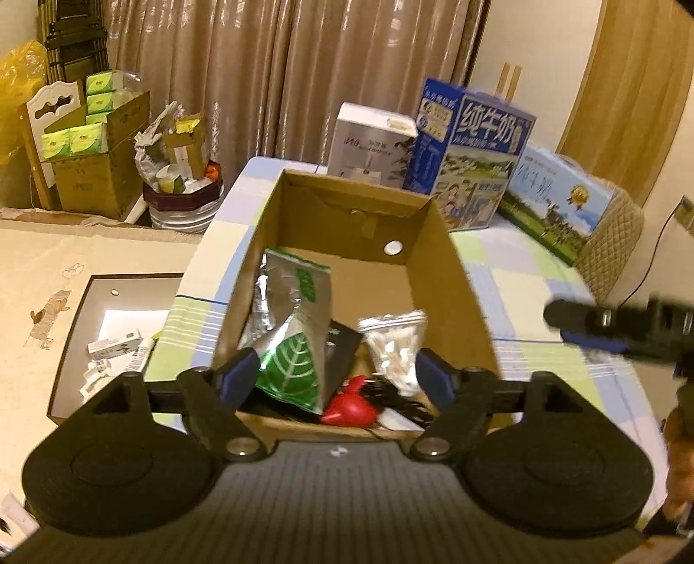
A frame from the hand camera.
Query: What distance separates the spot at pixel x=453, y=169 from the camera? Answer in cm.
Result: 50
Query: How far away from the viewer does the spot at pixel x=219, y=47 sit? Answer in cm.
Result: 113
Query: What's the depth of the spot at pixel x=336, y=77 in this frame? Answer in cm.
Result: 126
